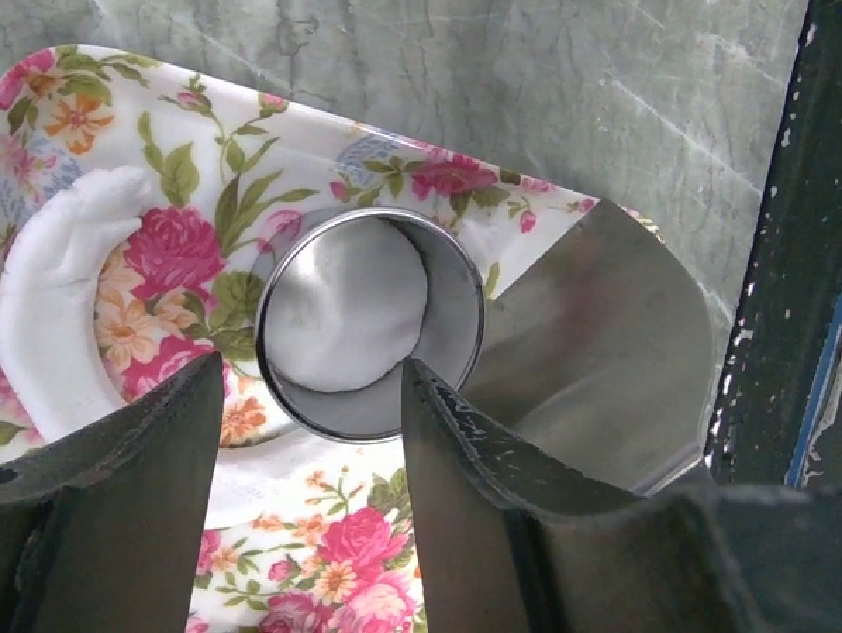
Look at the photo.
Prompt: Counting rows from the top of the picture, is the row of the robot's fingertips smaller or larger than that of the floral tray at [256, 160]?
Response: The row number is larger for the robot's fingertips.

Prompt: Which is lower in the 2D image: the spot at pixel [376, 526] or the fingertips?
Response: In the 2D image, the spot at pixel [376, 526] appears lower than the fingertips.

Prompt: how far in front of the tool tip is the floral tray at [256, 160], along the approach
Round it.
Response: 5 centimetres.

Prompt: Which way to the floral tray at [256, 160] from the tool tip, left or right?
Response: Left, no doubt.

